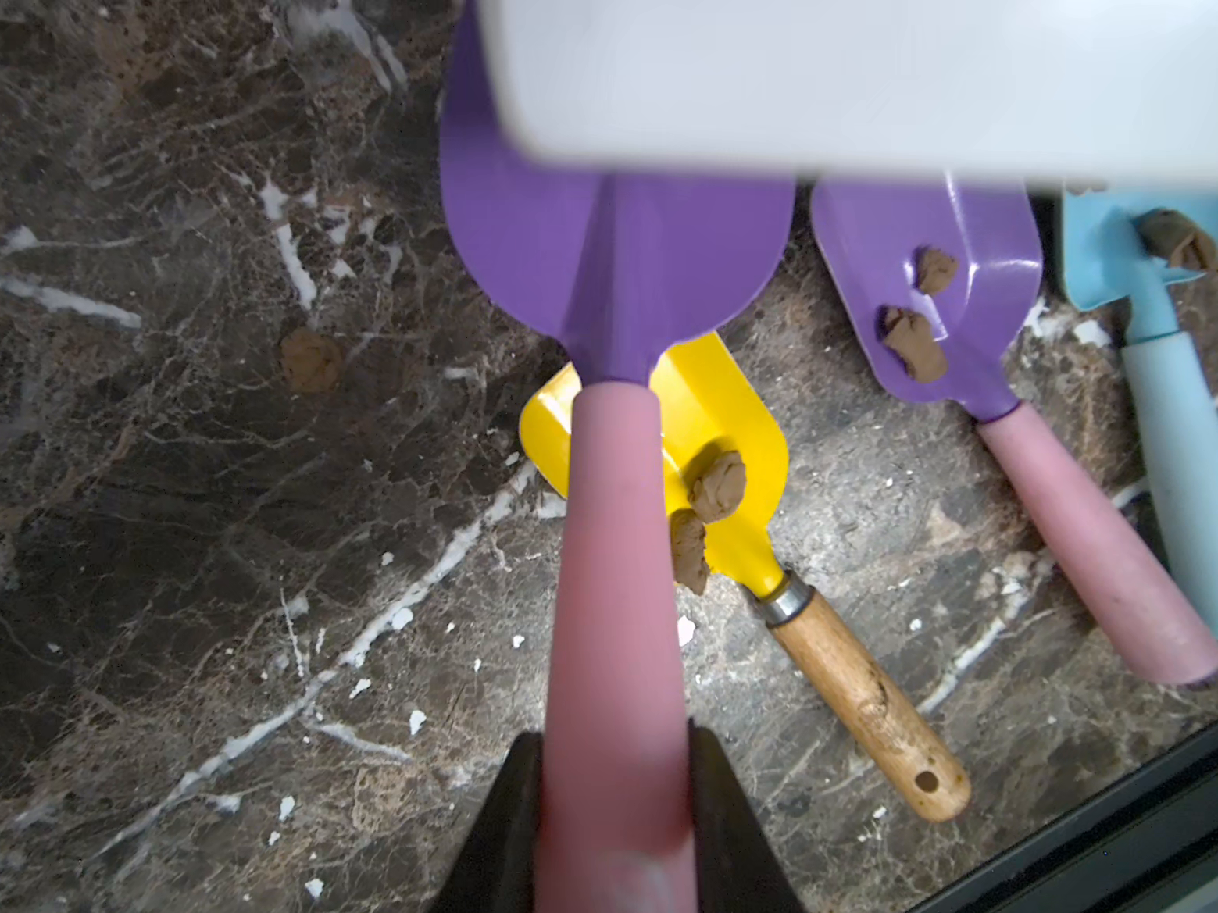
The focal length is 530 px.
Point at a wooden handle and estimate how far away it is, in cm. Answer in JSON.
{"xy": [926, 772], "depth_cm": 8.0}
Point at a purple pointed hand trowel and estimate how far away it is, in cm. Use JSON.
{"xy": [874, 222], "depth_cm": 17.3}
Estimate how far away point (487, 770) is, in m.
0.19
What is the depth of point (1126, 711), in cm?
21.0
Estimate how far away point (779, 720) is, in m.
0.20
